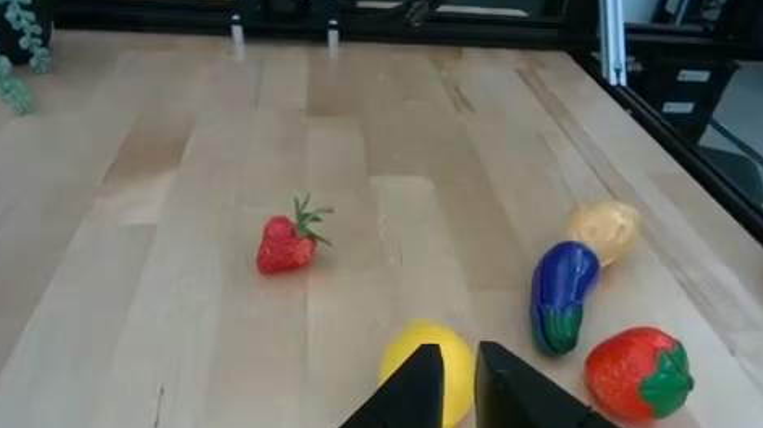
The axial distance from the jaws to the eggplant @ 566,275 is 17 centimetres.
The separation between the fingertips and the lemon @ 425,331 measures 12 centimetres.
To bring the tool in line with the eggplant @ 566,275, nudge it right.
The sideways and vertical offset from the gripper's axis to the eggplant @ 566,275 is 8 centimetres right and 4 centimetres down.
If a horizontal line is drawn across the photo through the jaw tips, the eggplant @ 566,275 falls above it.
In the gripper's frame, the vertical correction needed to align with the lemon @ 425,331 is 5 centimetres down.
